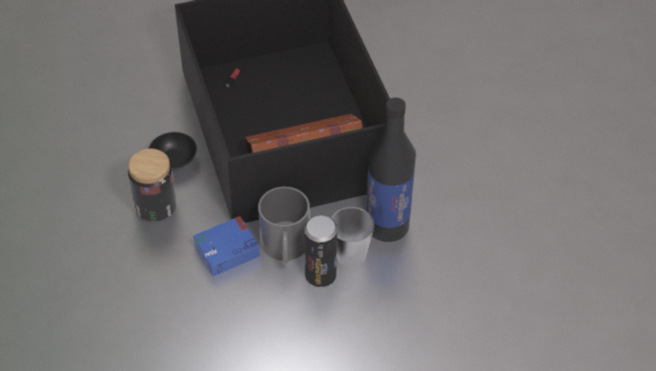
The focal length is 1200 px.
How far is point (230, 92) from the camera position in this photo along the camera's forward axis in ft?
7.480

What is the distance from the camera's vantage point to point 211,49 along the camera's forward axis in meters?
2.293

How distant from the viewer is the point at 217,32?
7.431ft

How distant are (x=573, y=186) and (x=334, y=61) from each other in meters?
0.530

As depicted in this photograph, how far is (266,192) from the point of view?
2002 mm

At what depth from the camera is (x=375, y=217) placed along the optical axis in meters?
2.016

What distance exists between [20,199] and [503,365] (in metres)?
0.887

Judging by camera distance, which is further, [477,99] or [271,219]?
[477,99]

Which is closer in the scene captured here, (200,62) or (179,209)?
(179,209)

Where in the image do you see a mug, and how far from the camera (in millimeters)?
(283, 212), 2059 millimeters

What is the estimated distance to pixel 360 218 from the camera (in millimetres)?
2005

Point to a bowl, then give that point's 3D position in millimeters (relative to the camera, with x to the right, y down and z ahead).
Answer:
(175,148), at (-278, -67, 2185)

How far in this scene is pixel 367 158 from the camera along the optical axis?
204.7 centimetres

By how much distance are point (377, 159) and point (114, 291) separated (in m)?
0.491

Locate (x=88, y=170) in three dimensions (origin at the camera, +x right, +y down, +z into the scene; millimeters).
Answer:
(-431, -27, 2155)

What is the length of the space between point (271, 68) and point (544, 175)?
56.8cm

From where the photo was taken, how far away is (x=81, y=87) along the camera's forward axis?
229.0 centimetres

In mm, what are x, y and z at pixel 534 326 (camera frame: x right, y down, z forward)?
(336, 230, 1945)
